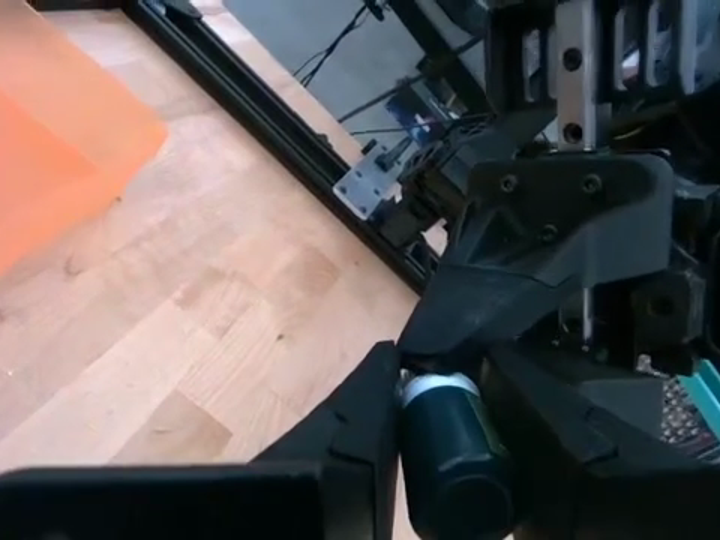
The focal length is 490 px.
Checking: how far is the point at <144, 74> from my camera right now (cm)?
47.1 cm
Let me know the depth of the point at <359, 426>. Use cm.
6.8 cm
Which is closer: the point at <330, 347>, the point at <33, 302>?
the point at <33, 302>
